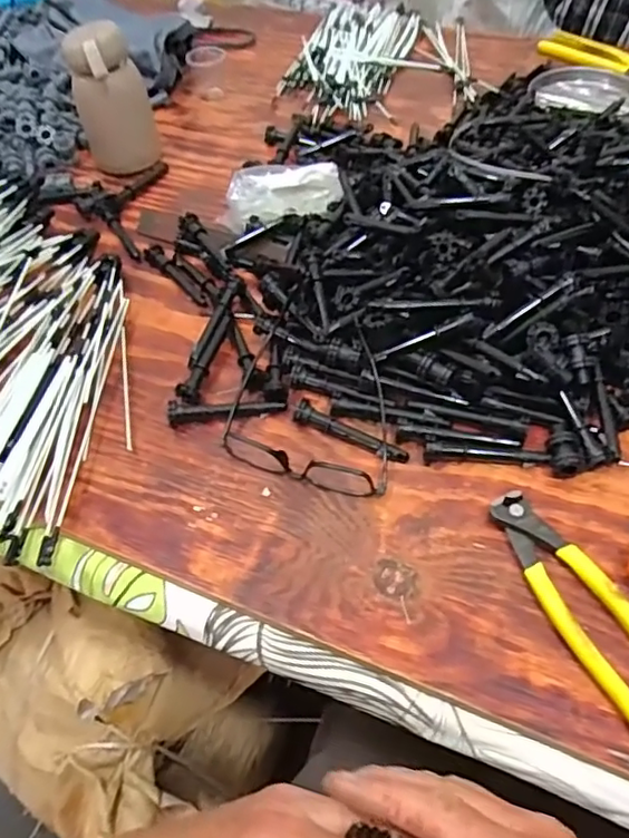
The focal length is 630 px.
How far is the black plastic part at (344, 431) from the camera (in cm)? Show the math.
Opposite edges: (295, 408), (406, 463)
Actual size: about 9.5 cm
Size in the image = sqrt((406 - 295)^2 + (463 - 408)^2) = 124 px
Distance = focal length * actual size / size in the image = 630 * 9.5 / 124 = 48.3 cm
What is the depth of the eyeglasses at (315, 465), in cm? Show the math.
Opposite edges: (235, 394), (388, 471)
Actual size: about 13.3 cm
Size in the image = sqrt((388 - 235)^2 + (471 - 394)^2) = 171 px
Distance = focal length * actual size / size in the image = 630 * 13.3 / 171 = 49.0 cm
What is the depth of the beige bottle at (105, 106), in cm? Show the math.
Opposite edges: (87, 22), (135, 173)
Actual size: about 17.5 cm
Size in the image = sqrt((135 - 87)^2 + (173 - 22)^2) = 158 px
Distance = focal length * actual size / size in the image = 630 * 17.5 / 158 = 69.8 cm
